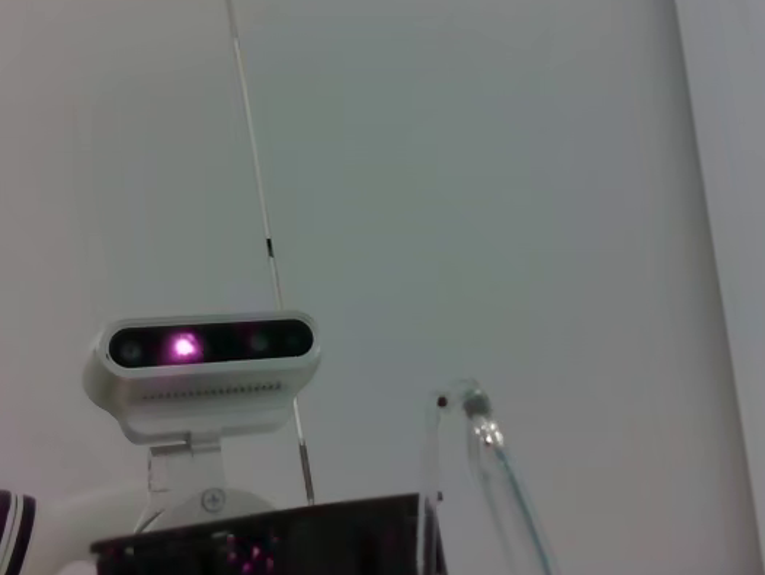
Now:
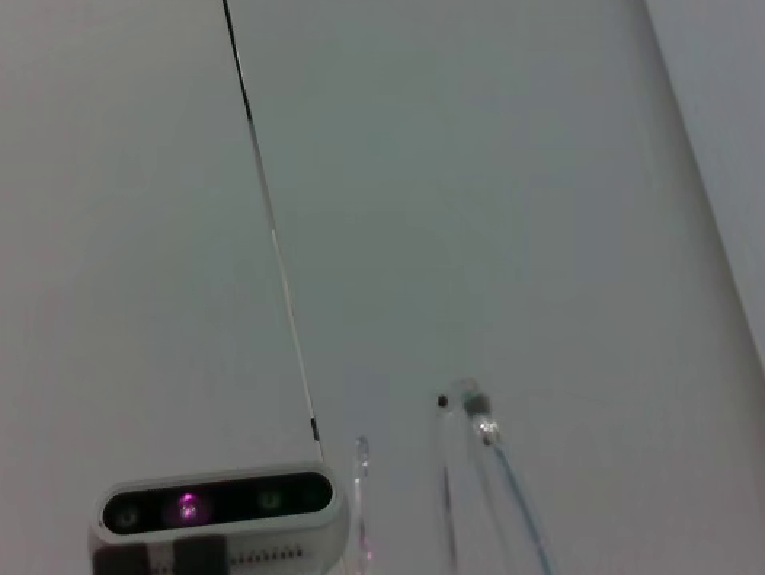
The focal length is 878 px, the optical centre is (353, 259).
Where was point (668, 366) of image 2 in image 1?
[615, 223]
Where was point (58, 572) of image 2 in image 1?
[19, 383]
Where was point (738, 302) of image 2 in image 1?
[691, 165]
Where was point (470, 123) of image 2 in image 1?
out of view
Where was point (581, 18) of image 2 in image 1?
out of view
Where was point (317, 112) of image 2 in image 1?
out of view
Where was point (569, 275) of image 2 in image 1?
[532, 129]
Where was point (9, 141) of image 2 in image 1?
out of view
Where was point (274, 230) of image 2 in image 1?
[238, 63]
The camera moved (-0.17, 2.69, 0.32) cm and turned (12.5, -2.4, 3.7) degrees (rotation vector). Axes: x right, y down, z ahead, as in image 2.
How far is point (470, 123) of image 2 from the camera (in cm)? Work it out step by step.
In image 1: out of view, so can't triangulate
Depth by eye ≈ 69.5 cm
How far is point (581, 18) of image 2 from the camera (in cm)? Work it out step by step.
In image 1: out of view, so can't triangulate
Depth by eye ≈ 71.3 cm
